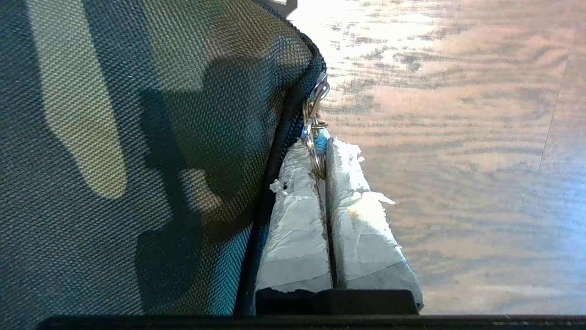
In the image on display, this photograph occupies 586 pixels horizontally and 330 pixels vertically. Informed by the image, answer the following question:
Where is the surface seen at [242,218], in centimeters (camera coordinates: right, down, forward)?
(-3.6, 3.5, 20.3)

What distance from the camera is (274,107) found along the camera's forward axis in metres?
0.188

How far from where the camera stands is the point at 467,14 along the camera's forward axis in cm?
24.8

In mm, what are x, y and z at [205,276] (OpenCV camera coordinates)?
(-60, 73, 200)

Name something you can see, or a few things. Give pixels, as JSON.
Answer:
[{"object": "zipper track", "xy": [284, 138]}, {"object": "zipper pull ring", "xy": [316, 133]}]

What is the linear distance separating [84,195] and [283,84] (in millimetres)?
147

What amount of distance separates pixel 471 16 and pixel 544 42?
0.240ft

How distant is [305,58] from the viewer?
7.15 inches

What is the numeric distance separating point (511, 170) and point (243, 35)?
283 millimetres

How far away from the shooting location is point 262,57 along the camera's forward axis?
0.174 m

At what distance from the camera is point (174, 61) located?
177 millimetres

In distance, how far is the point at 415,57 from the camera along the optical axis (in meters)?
0.254

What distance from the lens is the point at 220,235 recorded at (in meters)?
0.203

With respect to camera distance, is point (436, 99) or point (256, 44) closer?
point (256, 44)

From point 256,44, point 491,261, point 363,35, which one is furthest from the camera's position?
point 491,261

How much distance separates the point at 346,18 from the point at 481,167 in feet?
0.627

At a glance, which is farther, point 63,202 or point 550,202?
point 550,202

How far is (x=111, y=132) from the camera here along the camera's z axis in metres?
0.184
